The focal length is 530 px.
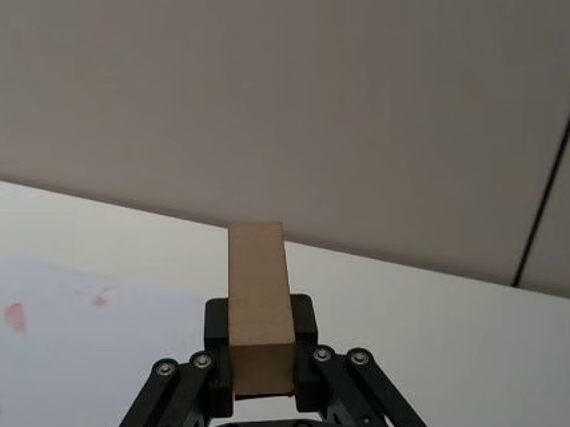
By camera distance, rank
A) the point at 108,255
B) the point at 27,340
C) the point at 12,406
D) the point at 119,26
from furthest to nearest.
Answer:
1. the point at 108,255
2. the point at 119,26
3. the point at 27,340
4. the point at 12,406

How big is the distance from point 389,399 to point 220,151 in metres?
0.328

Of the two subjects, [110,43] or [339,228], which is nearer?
[110,43]

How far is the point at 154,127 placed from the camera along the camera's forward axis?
17.42 inches

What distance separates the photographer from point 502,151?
0.378 metres

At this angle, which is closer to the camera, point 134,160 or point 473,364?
point 473,364

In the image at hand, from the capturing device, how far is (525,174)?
0.384 metres

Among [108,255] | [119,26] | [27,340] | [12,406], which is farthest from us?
[108,255]

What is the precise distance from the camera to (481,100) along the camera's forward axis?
361 millimetres

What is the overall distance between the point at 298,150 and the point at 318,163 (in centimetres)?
1.9

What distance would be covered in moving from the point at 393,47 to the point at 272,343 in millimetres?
262

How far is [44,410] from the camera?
12.50 inches

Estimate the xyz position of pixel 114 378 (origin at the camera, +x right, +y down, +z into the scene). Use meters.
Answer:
(-0.111, 0.107, 0.340)

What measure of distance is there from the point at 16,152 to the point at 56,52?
0.431ft

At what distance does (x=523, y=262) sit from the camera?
427 millimetres

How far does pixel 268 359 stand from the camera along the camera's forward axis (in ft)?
0.510

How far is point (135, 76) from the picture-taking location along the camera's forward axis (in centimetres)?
41.7

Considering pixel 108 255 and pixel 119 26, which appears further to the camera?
pixel 108 255

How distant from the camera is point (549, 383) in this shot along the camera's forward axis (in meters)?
0.364

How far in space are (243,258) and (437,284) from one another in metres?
0.293

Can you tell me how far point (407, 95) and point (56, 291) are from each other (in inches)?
11.82

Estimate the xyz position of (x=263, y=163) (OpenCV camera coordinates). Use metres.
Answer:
(-0.018, -0.042, 0.436)

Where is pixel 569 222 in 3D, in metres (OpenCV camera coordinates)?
(0.205, 0.006, 0.396)
